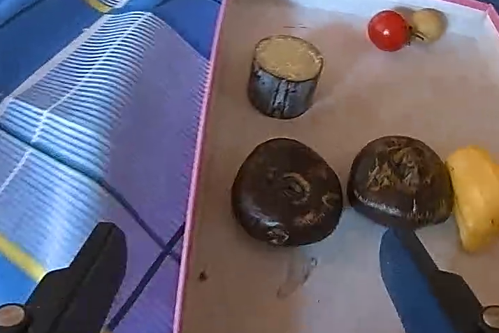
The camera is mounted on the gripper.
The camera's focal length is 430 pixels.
Tell me how wide the dark round fruit at <288, 199> is. Report lengths in millimetres.
44mm
I want to know how far the dark round fruit at <288, 199> is from the camera. Report lengths in millimetres.
161mm
At what distance from the camera does the yellow fruit at <486, 195> appear (millimetres)?
163mm
How far are the yellow fruit at <486, 195> and the small red fruit at <388, 31> from each other (millimetres)?
120mm
